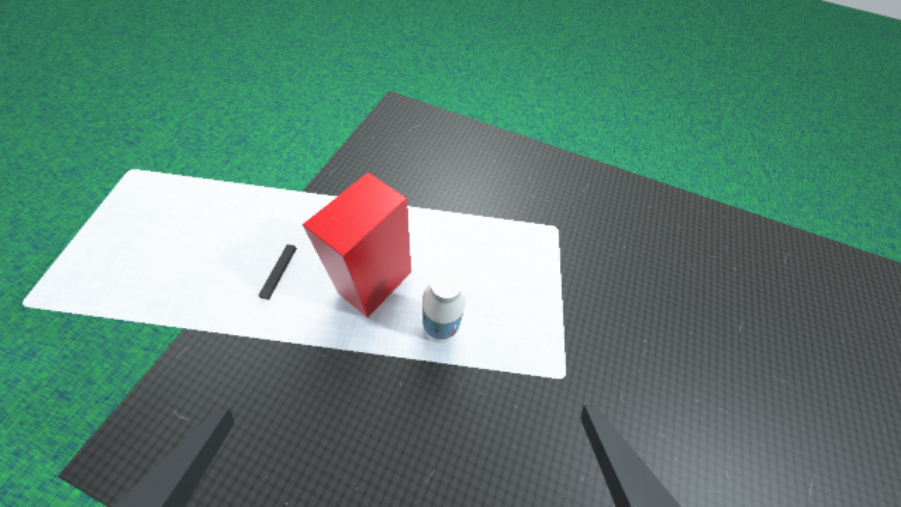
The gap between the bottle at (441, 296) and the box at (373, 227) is 0.052 meters.
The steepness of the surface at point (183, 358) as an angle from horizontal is 0 deg.
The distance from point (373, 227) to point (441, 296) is 0.087 meters.
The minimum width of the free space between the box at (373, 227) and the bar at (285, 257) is 0.078 meters.
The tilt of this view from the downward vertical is 31 deg.
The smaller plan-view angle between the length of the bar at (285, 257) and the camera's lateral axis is 77 deg.
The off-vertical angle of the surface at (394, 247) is 0 deg.
